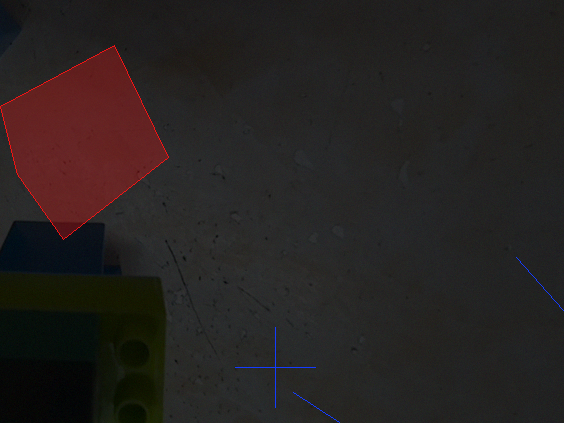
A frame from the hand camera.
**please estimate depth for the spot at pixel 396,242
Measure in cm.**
28.4cm

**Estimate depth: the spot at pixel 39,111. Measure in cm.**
27.4cm

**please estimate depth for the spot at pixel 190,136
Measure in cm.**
27.3cm

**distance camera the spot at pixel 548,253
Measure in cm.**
28.1cm

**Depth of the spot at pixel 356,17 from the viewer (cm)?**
25.2cm

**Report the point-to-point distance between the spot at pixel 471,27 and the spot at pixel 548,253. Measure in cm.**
9.3cm

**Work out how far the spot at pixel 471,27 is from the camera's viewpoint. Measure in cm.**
25.2cm

